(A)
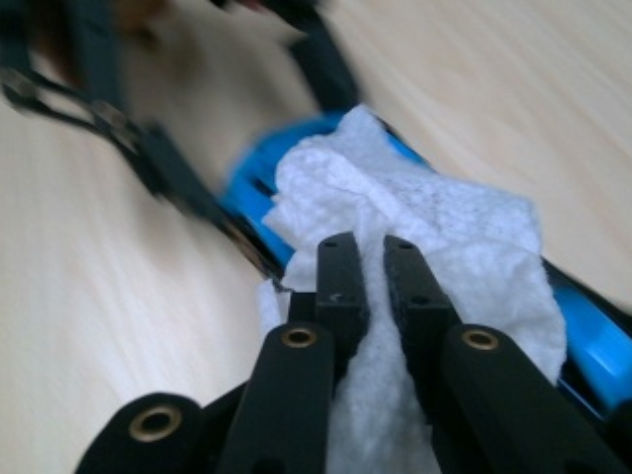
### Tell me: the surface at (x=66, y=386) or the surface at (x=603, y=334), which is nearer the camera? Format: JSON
{"estimate": "surface at (x=603, y=334)"}

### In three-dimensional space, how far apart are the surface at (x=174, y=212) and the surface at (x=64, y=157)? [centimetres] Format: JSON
{"estimate_cm": 5.7}

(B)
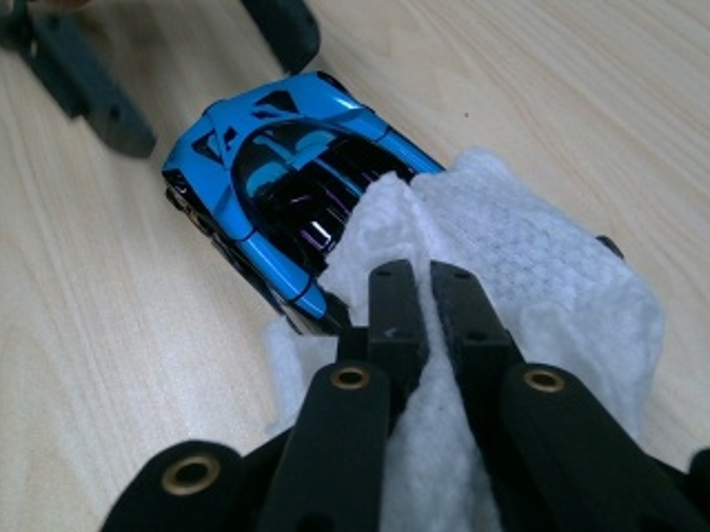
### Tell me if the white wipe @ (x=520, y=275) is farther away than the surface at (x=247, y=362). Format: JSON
{"estimate": false}

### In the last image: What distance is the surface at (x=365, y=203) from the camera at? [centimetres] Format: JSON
{"estimate_cm": 12.5}

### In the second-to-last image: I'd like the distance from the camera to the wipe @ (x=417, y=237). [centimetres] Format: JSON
{"estimate_cm": 10.4}

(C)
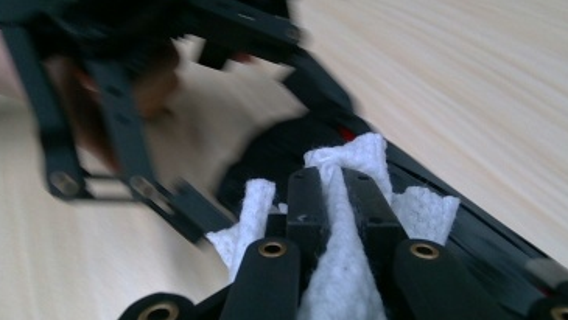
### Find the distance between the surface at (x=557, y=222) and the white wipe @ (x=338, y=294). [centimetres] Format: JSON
{"estimate_cm": 13.2}

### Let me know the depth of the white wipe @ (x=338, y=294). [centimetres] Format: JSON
{"estimate_cm": 6.5}

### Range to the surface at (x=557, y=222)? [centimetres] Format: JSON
{"estimate_cm": 14.1}

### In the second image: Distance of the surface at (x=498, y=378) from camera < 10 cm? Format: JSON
{"estimate": true}

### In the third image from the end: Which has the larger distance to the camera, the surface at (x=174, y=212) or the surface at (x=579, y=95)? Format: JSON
{"estimate": "surface at (x=579, y=95)"}

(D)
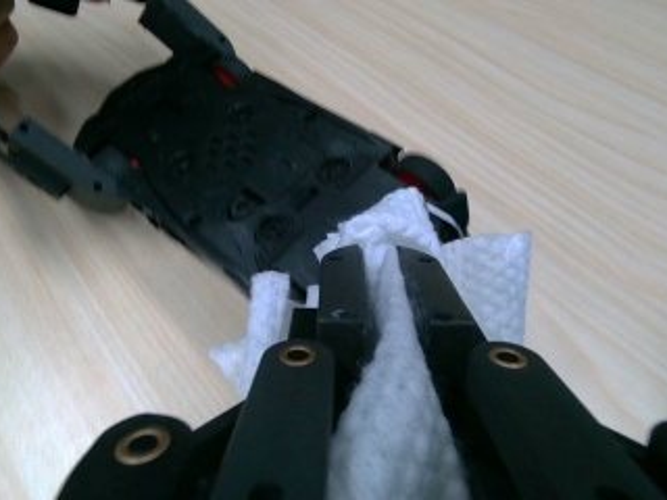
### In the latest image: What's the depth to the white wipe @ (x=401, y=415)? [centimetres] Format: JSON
{"estimate_cm": 6.7}

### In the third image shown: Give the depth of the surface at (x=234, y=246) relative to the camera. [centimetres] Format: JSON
{"estimate_cm": 10.0}

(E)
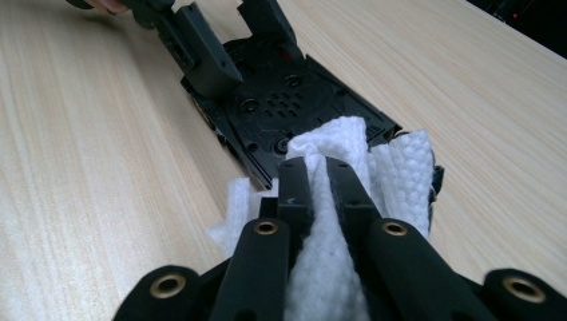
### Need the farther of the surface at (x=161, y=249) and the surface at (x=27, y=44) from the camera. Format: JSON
{"estimate": "surface at (x=27, y=44)"}

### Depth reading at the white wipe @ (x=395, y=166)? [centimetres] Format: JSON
{"estimate_cm": 9.6}

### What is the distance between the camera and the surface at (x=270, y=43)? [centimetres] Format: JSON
{"estimate_cm": 18.8}

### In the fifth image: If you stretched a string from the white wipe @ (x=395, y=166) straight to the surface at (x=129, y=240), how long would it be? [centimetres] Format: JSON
{"estimate_cm": 11.1}

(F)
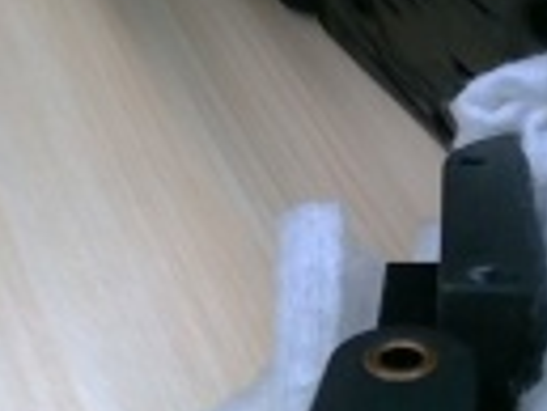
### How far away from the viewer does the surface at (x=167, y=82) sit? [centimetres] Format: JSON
{"estimate_cm": 17.2}

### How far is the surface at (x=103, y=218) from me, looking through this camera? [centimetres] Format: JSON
{"estimate_cm": 15.8}

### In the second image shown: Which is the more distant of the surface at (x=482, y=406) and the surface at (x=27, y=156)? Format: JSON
{"estimate": "surface at (x=27, y=156)"}

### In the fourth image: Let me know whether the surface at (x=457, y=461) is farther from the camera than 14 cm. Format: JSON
{"estimate": false}

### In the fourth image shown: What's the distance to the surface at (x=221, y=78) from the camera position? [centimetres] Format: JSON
{"estimate_cm": 17.3}

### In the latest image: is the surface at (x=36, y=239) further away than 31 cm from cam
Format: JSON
{"estimate": false}

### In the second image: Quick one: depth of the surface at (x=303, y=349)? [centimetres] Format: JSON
{"estimate_cm": 11.5}

